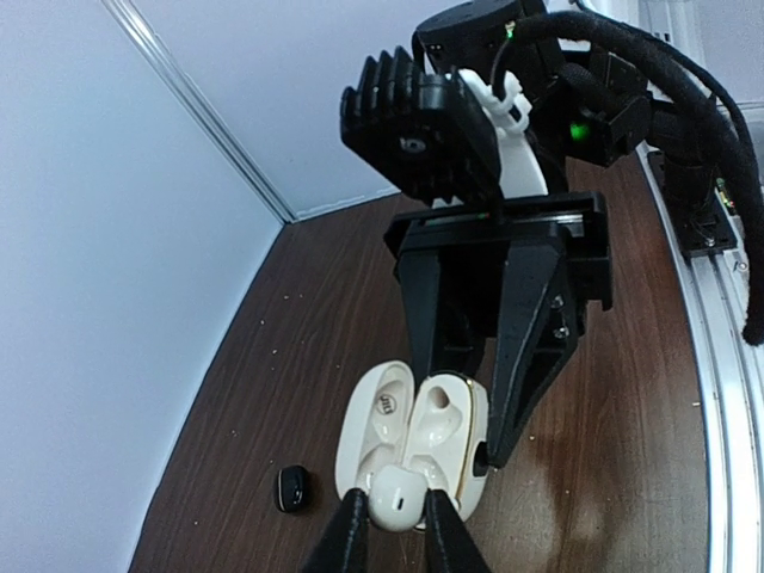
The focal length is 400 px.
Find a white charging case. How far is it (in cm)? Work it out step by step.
Position in the image: (427, 436)
Endpoints: (343, 425), (477, 448)
Apparent span = √((477 − 343)² + (448 − 425)²) = 136 px
Real span ≈ 4.3 cm
Distance from the camera = focal length × real span ÷ apparent span = 400 × 4.3 ÷ 136 = 12.6 cm
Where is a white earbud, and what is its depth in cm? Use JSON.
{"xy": [399, 490], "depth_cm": 8.7}
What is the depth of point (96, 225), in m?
0.520
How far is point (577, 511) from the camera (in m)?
0.271
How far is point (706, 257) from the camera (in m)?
0.340
